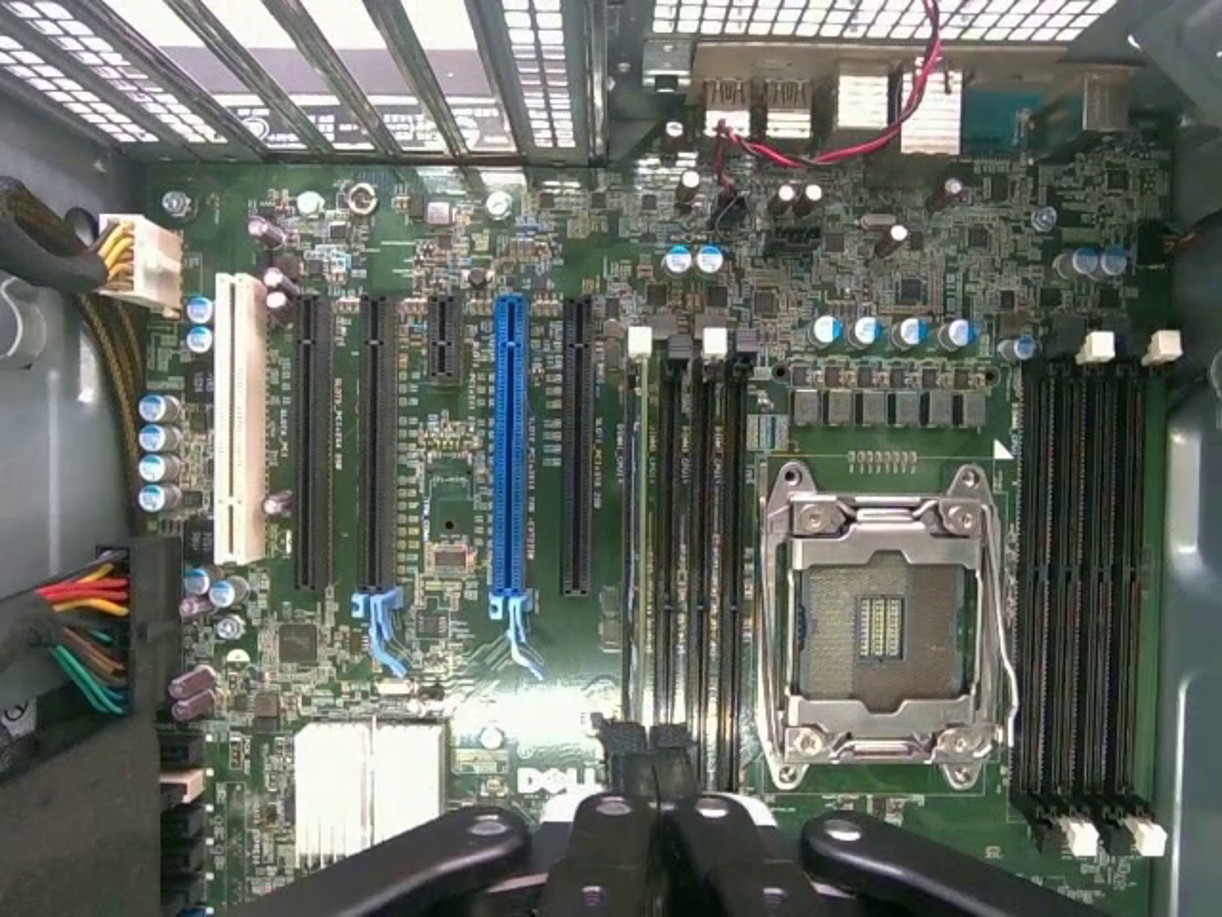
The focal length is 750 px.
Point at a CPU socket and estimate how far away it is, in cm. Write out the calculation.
Location: (881, 648)
Opposite edges: (885, 495), (885, 761)
Apparent size = 761 − 495 = 266 px
True size ≈ 8.3 cm
Distance from the camera = focal length × true size / apparent size = 750 × 8.3 / 266 = 23.4 cm
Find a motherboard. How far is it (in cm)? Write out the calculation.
Location: (760, 459)
Opposite edges: (145, 514), (1159, 518)
Apparent size = √((1159 − 145)² + (518 − 514)²) = 1014 px
True size ≈ 32.0 cm
Distance from the camera = focal length × true size / apparent size = 750 × 32.0 / 1014 = 23.7 cm
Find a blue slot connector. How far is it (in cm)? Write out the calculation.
Location: (510, 600)
Opposite edges: (501, 295), (516, 661)
Apparent size = √((516 − 501)² + (661 − 295)²) = 366 px
True size ≈ 10.8 cm
Distance from the camera = focal length × true size / apparent size = 750 × 10.8 / 366 = 22.1 cm
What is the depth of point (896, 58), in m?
0.202
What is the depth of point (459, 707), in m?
0.237
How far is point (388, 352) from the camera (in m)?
0.229
